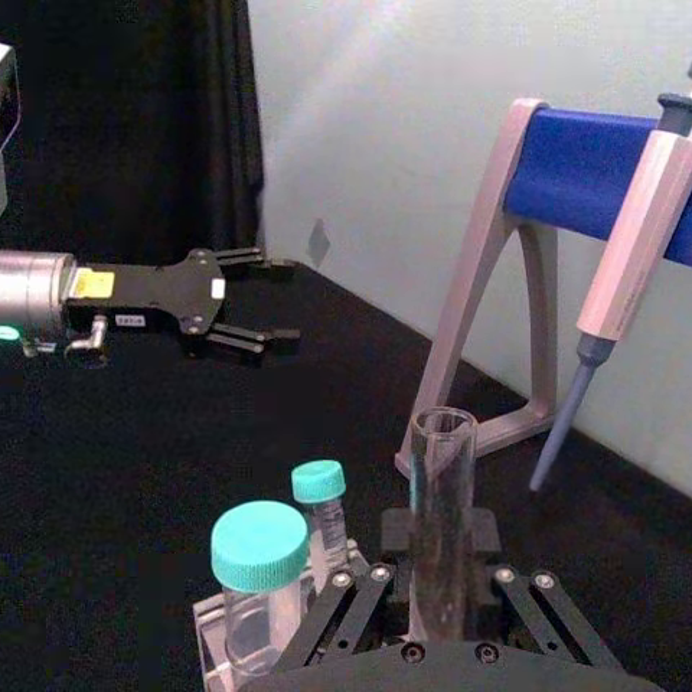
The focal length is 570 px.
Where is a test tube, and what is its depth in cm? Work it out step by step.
Pixel: (449, 597)
Endpoints: (412, 522), (471, 524)
Size in the image = sqrt((471 - 412)^2 + (524 - 522)^2) = 59 px
Actual size: about 1.5 cm
Depth = focal length * actual size / size in the image = 570 * 1.5 / 59 = 14.5 cm
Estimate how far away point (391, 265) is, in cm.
72.7
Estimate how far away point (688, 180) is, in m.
0.267
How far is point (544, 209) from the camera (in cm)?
35.2
